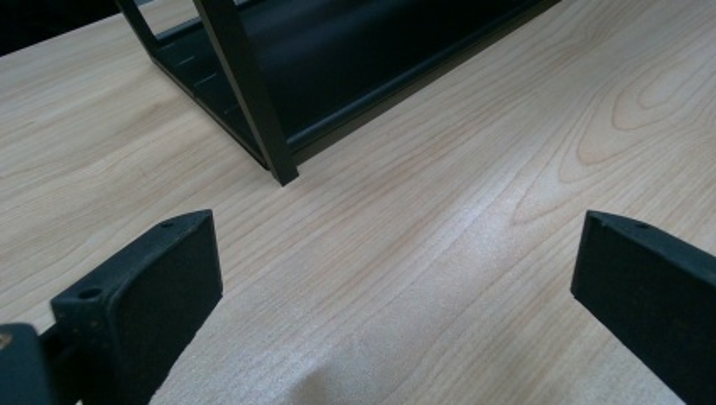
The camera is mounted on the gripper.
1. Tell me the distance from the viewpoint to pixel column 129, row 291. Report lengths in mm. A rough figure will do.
62
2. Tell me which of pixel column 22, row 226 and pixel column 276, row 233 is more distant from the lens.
pixel column 22, row 226
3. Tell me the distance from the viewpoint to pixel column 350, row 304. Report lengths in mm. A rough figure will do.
142
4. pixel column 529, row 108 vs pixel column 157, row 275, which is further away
pixel column 529, row 108
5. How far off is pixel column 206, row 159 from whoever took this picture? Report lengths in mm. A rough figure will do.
219
